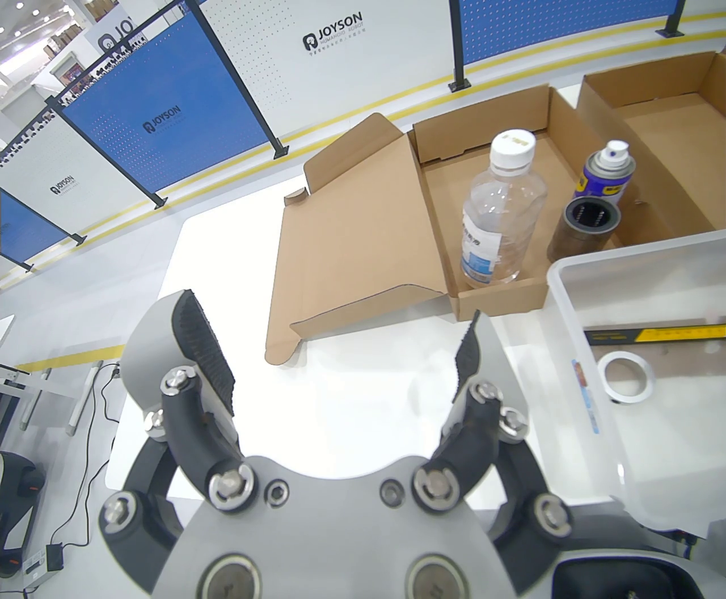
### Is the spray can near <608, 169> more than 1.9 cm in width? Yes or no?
Yes

